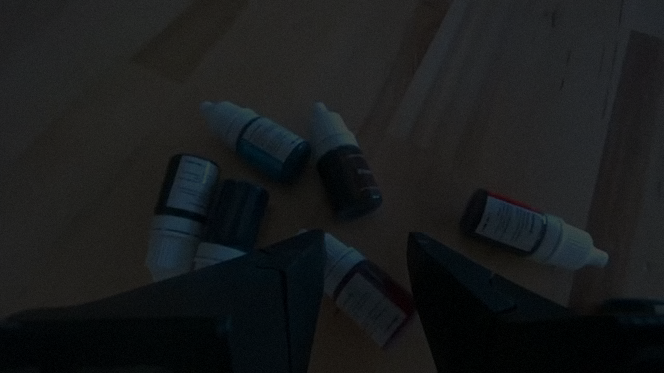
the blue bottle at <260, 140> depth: 126 millimetres
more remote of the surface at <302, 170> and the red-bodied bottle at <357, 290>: The surface at <302, 170>
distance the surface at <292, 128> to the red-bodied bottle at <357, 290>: 76 millimetres
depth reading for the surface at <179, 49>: 162 millimetres
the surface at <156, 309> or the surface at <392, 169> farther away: The surface at <392, 169>
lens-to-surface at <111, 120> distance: 147 millimetres
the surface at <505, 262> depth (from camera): 128 millimetres
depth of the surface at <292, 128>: 147 millimetres
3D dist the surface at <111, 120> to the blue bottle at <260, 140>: 75 millimetres
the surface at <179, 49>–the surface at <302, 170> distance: 91 millimetres
